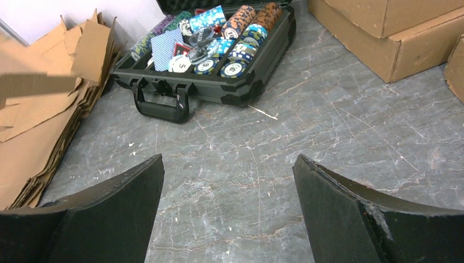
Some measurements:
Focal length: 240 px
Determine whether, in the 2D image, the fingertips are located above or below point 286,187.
The fingertips appear above point 286,187 in the 2D image.
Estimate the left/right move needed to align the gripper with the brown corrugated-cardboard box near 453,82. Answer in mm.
Around 253 mm to the right.
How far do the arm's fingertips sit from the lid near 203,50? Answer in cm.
29 cm from the fingertips.
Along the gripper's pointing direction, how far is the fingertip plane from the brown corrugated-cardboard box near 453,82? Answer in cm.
Approx. 13 cm.
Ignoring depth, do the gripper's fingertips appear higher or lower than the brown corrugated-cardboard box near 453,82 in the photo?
In the photo, the gripper's fingertips appear lower than the brown corrugated-cardboard box near 453,82.
